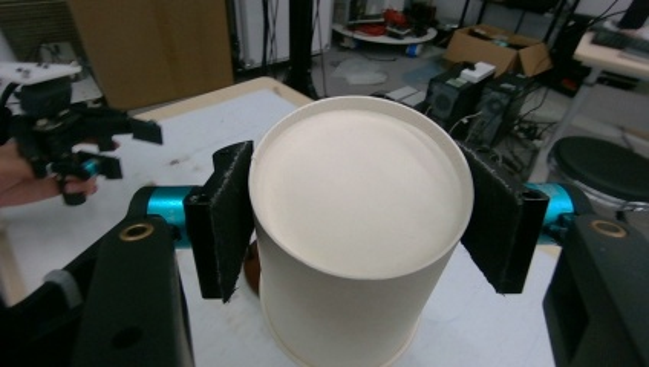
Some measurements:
the spot at (48, 194) depth from viewpoint: 37.8 centimetres
deeper object, the spot at (345, 46) vs the spot at (48, 251): the spot at (345, 46)
the spot at (35, 31) camera distance: 185.2 centimetres
distant one of the spot at (412, 158), the spot at (519, 118): the spot at (519, 118)
range the spot at (345, 46) to the spot at (519, 118): 159.9 centimetres
real distance the spot at (412, 158) to the spot at (35, 31): 254.6 centimetres
the spot at (48, 251) to the spot at (365, 181) dist: 46.9 centimetres
lens-to-spot at (365, 181) distance: 9.3 centimetres
